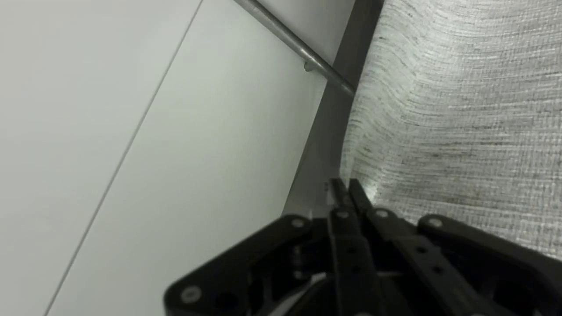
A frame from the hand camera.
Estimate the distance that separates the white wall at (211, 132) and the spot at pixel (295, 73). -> approx. 42.2 cm
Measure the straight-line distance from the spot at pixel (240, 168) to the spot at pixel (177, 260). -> approx. 33.0 cm
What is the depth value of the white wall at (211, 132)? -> approx. 97.2 cm
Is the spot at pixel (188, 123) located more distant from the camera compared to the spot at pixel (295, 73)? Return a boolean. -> false
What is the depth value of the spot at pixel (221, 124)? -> approx. 99.5 cm
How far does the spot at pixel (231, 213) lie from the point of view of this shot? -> approx. 101.1 cm
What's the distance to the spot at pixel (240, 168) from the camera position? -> approx. 103.6 cm
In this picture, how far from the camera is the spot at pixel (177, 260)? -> approx. 89.5 cm
